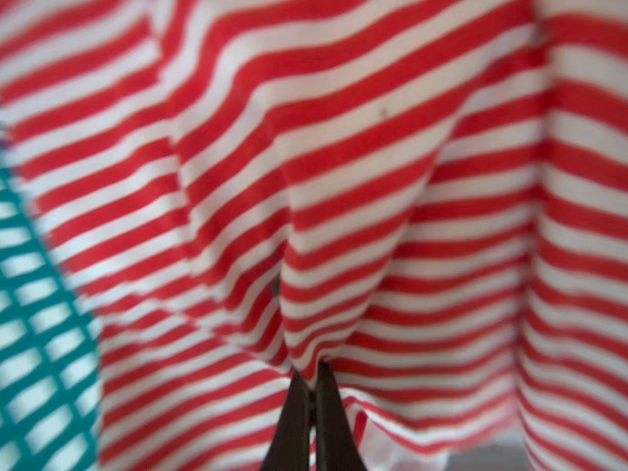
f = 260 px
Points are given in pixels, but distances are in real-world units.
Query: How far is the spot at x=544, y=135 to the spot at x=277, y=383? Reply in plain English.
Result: roughly 0.117 m
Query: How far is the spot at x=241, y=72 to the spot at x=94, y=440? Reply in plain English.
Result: roughly 0.143 m
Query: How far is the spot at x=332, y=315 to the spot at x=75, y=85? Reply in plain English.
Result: roughly 0.100 m
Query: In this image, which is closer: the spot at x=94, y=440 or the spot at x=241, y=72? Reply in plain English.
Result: The spot at x=241, y=72 is closer to the camera.
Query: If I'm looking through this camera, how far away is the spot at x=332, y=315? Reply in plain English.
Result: I'd estimate 0.091 m.
